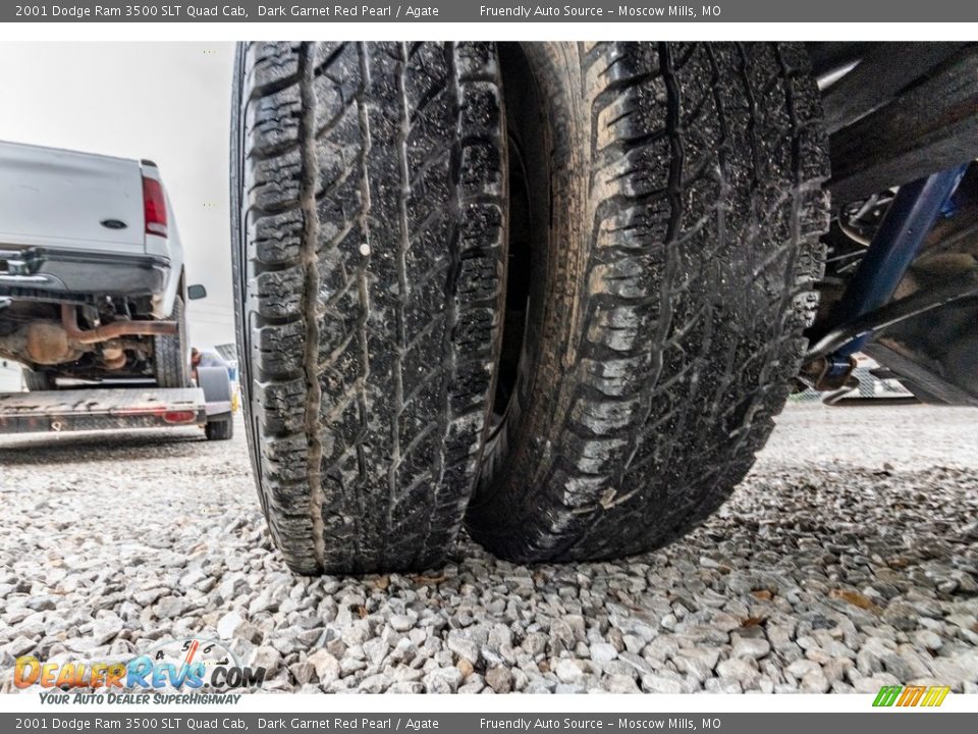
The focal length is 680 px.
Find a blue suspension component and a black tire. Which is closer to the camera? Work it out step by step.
Blue suspension component: at (893, 249), depth ≈ 85.9 cm
Black tire: at (367, 292), depth ≈ 59.9 cm
Depths: 59.9 < 85.9
Answer: black tire
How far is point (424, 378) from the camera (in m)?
0.624
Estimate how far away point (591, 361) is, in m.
0.633
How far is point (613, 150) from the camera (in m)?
0.587
